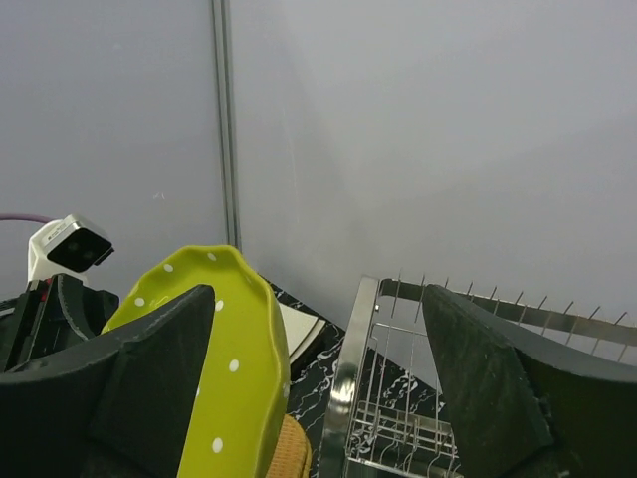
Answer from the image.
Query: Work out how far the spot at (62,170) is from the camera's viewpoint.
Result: Somewhere near 703 millimeters.
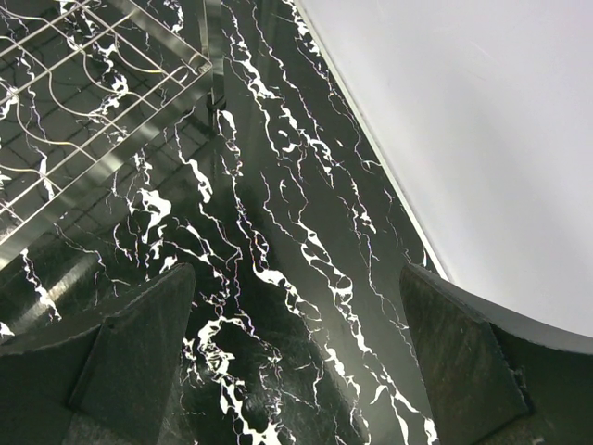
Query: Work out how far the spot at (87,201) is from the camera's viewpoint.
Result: Somewhere near 363 millimeters.
